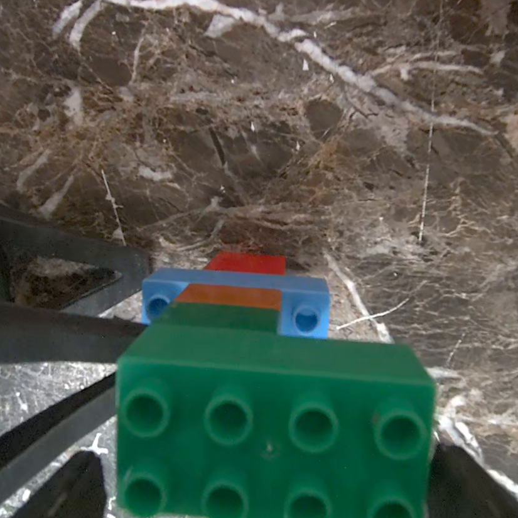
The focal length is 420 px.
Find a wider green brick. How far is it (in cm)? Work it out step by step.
Position in the image: (272, 427)
Endpoints: (118, 415), (429, 445)
Span in pixels = √((429 − 118)² + (445 − 415)²) = 312 px
Physical span ≈ 5.8 cm
Distance from the camera = focal length × physical span / span in pixels = 420 × 5.8 / 312 = 7.8 cm
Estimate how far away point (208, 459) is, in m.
0.082
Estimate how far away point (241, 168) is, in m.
0.195
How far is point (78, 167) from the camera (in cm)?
19.9
